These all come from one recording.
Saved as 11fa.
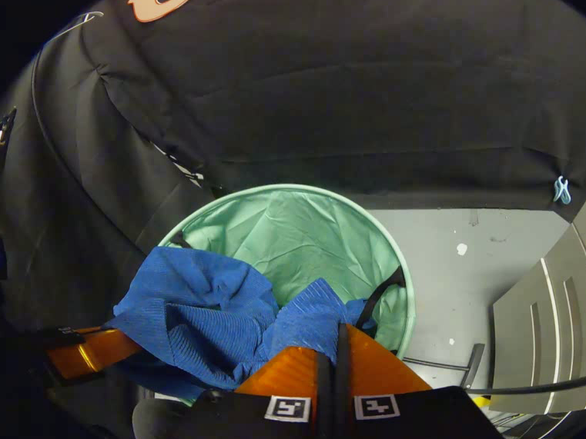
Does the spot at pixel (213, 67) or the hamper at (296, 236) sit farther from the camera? The spot at pixel (213, 67)
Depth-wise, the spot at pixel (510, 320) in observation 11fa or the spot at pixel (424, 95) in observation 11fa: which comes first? The spot at pixel (510, 320) in observation 11fa
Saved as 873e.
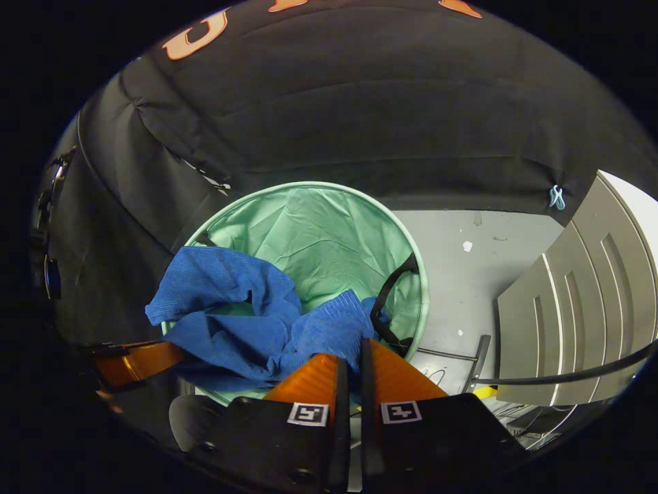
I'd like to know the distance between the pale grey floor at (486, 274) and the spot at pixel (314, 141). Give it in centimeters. ~91.9 cm
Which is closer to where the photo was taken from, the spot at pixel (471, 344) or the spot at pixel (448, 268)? The spot at pixel (471, 344)
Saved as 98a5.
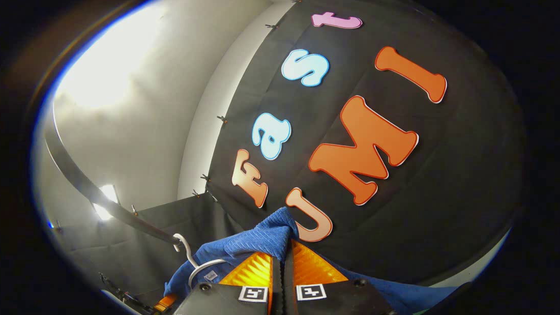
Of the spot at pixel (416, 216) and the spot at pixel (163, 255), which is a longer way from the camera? The spot at pixel (163, 255)
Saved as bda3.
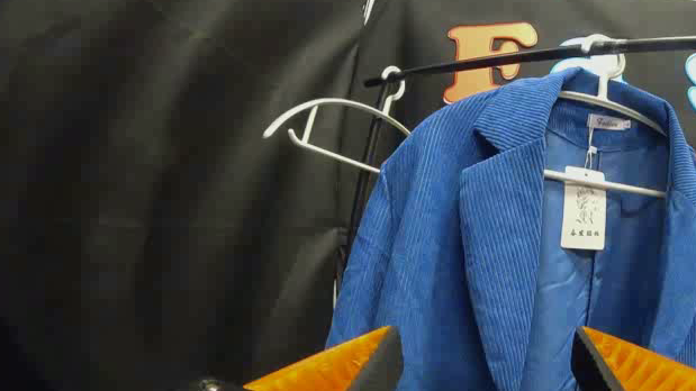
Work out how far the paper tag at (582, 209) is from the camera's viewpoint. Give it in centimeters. ~29.6 cm
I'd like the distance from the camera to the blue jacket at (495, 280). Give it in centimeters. ~24.5 cm
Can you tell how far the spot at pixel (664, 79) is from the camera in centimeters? ~64.9 cm
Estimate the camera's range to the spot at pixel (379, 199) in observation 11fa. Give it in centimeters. ~103.9 cm
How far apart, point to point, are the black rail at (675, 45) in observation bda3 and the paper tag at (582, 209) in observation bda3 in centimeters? ~23.8 cm
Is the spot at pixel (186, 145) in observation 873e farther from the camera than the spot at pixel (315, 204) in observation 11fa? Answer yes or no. Yes
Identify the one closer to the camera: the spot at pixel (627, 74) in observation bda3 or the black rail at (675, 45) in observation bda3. The black rail at (675, 45) in observation bda3
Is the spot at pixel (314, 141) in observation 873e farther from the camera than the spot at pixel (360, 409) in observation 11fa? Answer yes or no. Yes
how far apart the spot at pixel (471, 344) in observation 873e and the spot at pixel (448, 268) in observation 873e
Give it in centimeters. ~37.3 cm
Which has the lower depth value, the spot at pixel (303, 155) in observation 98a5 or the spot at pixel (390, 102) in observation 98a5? The spot at pixel (390, 102) in observation 98a5
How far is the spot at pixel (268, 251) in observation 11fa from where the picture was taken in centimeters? ~50.3 cm
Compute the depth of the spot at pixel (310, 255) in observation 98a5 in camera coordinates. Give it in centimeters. ~9.2 cm
